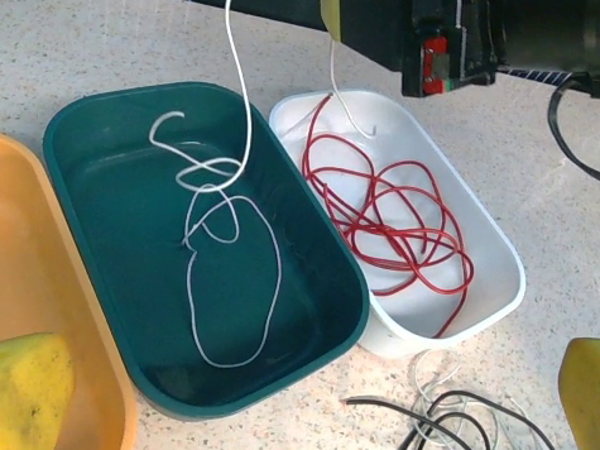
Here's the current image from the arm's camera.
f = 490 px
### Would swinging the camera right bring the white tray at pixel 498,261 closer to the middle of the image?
Yes

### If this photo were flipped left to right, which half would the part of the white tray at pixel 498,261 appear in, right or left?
Left

